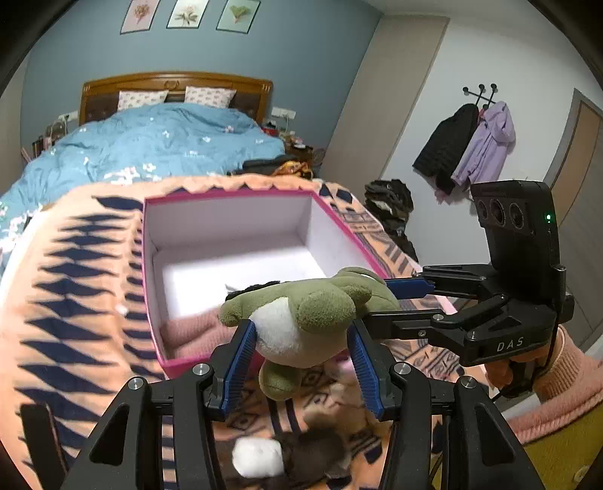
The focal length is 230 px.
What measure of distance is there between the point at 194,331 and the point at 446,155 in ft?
5.23

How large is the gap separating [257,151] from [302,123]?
125.1cm

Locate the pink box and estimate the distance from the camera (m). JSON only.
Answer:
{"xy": [339, 230], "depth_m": 0.375}

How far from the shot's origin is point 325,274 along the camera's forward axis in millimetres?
423

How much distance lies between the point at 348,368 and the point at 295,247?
0.26m

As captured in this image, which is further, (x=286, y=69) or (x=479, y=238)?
(x=286, y=69)

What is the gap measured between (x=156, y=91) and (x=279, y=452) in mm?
2161

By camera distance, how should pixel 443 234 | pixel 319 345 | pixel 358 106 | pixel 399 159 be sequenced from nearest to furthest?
pixel 319 345, pixel 443 234, pixel 399 159, pixel 358 106

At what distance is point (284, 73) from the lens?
1.59 metres

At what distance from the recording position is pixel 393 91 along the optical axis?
1.48 m

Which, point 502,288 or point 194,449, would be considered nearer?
point 194,449

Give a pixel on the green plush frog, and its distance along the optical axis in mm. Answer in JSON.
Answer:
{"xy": [302, 320], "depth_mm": 103}

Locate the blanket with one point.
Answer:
[75, 302]

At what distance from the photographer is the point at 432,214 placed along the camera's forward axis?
1.46 meters

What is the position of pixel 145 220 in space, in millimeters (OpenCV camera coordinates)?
(-207, -60, 252)

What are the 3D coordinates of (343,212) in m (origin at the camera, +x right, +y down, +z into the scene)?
(0.109, -0.146, 0.617)

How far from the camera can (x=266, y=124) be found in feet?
6.32

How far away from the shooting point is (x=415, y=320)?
12.2 centimetres

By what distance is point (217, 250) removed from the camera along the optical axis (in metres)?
0.38

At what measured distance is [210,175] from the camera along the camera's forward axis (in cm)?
75.5
